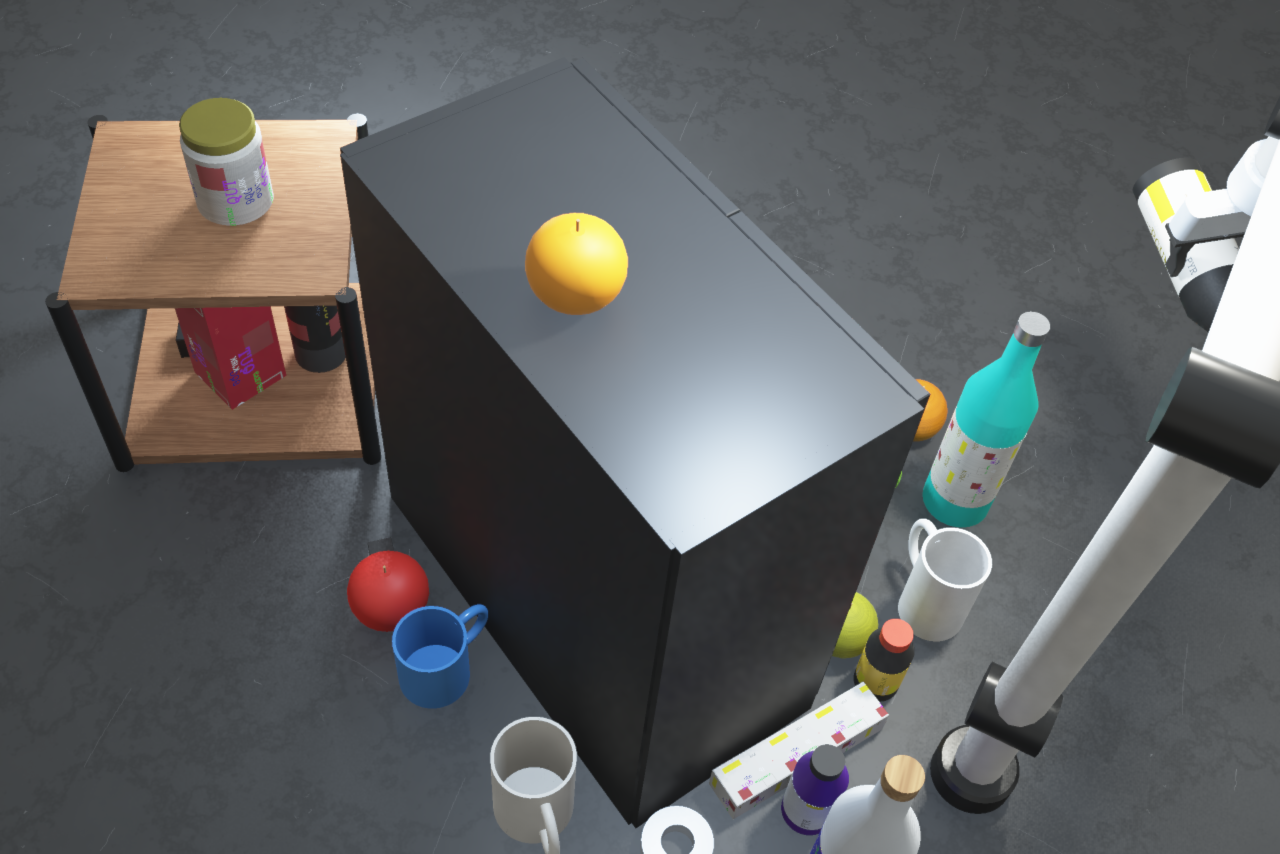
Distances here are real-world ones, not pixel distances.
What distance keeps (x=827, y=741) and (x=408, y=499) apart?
1.620 feet

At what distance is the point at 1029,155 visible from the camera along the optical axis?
6.228 ft

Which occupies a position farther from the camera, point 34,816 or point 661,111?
point 661,111

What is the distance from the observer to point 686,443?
0.95 meters

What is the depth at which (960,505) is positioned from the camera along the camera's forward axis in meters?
1.49

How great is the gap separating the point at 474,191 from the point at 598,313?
159 mm

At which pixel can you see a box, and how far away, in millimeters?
(791, 744), 1316 millimeters

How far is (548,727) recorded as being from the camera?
1.24 m

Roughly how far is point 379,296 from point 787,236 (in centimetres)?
73.3

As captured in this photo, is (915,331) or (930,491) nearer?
(930,491)

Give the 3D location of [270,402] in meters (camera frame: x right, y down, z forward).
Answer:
(-0.417, -0.028, 1.545)

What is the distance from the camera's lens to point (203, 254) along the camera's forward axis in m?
1.33

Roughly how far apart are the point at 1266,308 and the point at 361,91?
4.454 ft

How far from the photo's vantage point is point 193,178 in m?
1.31

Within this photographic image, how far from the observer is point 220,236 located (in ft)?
4.42

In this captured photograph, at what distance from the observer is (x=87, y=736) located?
4.306ft

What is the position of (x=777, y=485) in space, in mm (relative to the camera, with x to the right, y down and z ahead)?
(94, 40, 932)

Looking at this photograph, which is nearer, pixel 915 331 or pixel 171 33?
pixel 915 331
